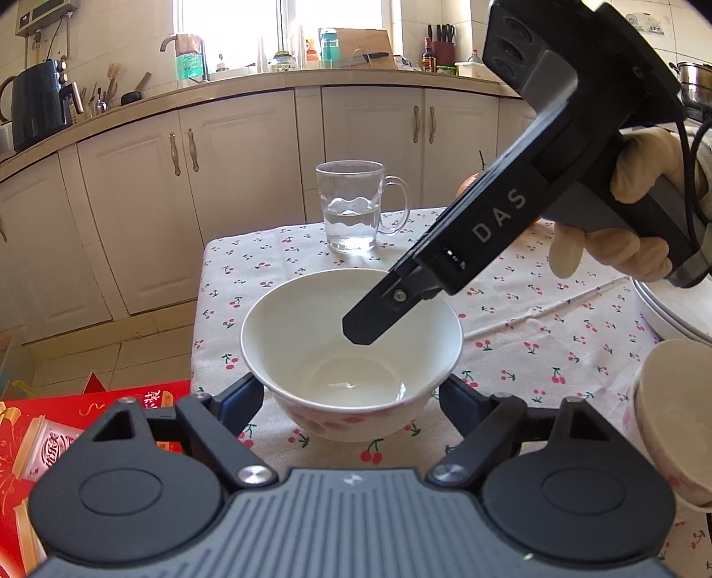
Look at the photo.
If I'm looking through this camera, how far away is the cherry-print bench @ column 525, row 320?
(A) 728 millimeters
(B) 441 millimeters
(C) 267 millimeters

C

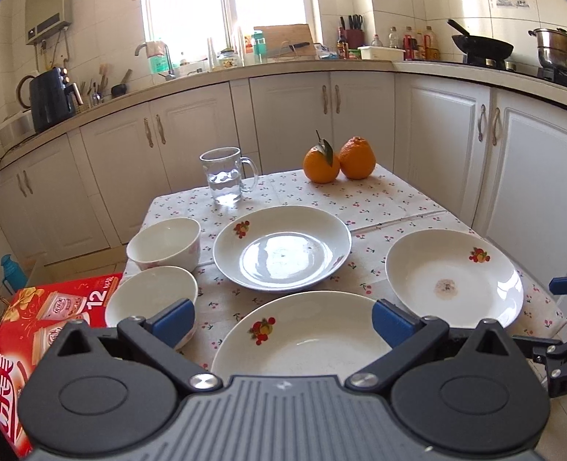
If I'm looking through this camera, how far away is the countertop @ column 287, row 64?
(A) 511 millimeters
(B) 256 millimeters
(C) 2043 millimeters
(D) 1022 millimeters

D

